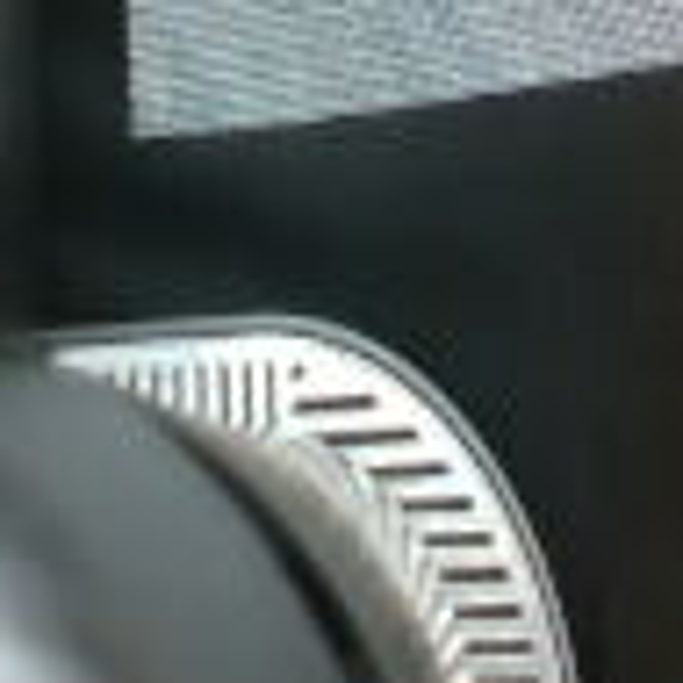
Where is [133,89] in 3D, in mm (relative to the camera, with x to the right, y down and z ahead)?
(-55, -44, 458)

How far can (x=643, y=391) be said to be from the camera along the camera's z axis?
44.3 cm

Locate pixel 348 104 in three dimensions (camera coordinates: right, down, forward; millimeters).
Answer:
(2, -41, 454)

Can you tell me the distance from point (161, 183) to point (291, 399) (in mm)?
58

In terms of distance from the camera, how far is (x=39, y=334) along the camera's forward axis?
43.9 cm

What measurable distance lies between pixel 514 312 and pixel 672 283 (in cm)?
3.9

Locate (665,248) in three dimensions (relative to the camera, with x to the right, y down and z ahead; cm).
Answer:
(8.0, -1.6, 44.5)

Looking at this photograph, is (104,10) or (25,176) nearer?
(25,176)

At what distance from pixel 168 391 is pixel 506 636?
0.090 metres

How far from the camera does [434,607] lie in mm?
414

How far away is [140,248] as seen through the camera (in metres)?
0.455

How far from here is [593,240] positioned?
17.56 inches

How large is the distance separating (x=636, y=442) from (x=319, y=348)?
0.081 meters

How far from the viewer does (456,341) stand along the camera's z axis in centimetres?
44.7

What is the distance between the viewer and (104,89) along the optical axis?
0.458 metres

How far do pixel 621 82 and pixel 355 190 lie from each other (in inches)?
2.73

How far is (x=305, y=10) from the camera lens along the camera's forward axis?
457 mm

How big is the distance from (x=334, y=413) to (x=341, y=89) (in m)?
0.062

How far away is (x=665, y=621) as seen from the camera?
440 mm
